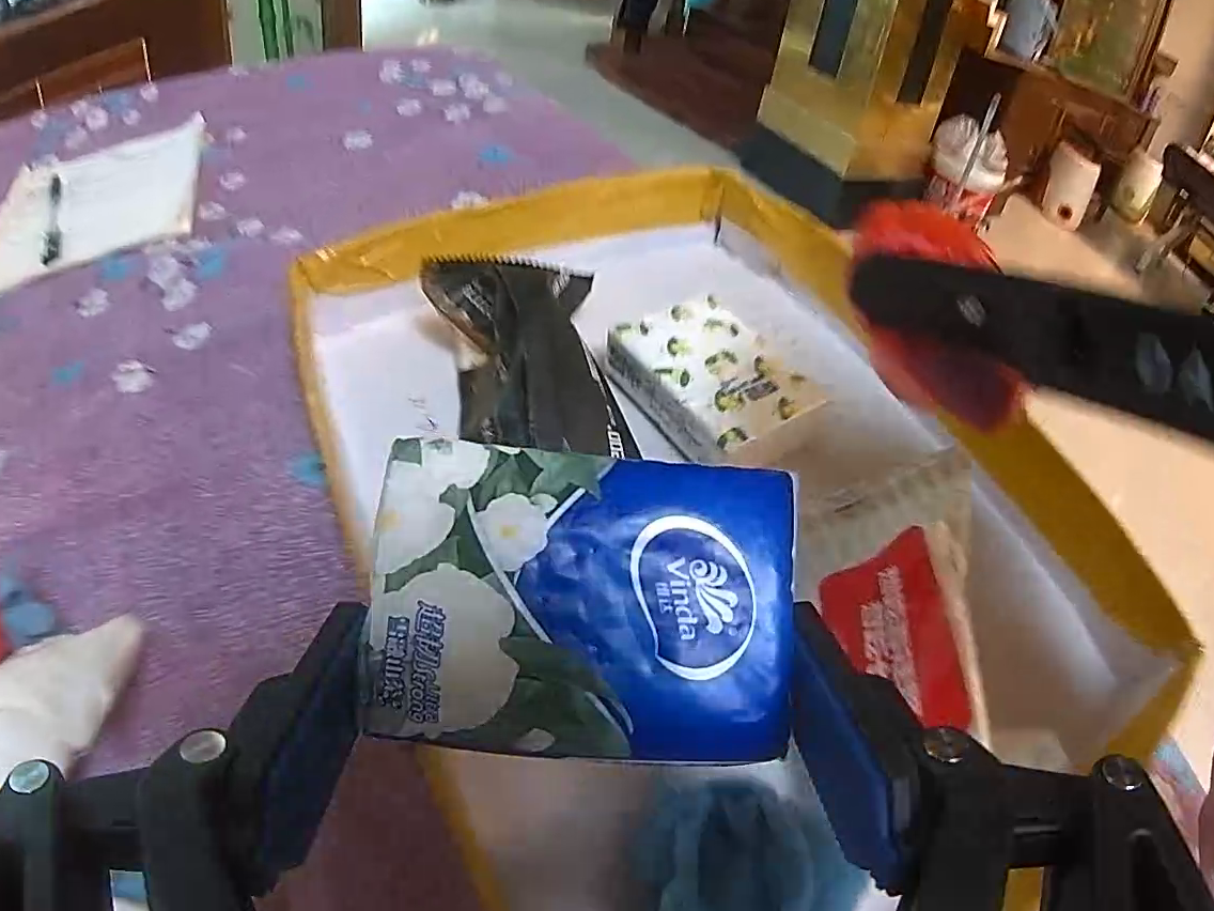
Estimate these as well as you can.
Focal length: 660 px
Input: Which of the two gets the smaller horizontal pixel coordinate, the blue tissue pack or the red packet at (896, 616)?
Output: the blue tissue pack
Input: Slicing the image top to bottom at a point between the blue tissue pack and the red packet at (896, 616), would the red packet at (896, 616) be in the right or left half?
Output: right
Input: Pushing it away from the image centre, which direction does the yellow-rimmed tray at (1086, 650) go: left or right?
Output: right
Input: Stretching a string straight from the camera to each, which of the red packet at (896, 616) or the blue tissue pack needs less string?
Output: the blue tissue pack
